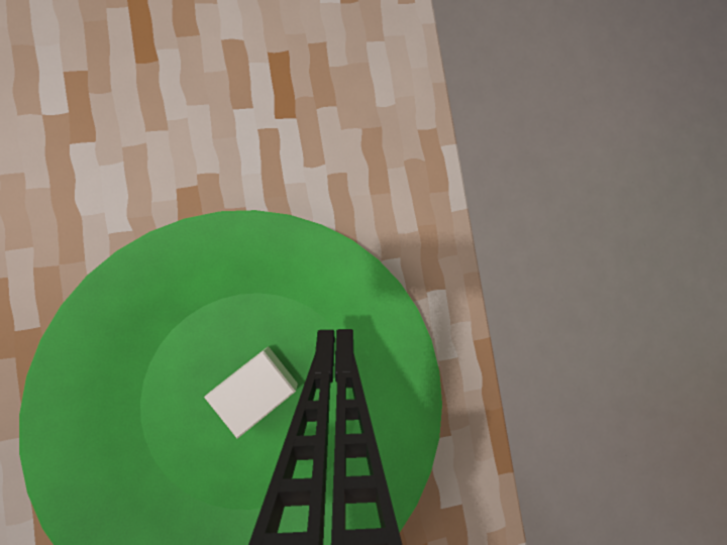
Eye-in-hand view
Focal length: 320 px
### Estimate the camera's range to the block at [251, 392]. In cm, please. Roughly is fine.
Around 18 centimetres.

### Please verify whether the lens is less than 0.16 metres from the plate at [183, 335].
No.

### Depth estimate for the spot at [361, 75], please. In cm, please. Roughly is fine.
Around 23 centimetres.

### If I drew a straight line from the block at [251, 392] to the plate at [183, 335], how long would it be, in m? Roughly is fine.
Around 0.06 metres.

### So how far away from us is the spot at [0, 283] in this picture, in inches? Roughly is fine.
Around 7 inches.

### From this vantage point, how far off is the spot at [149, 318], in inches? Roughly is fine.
Around 8 inches.

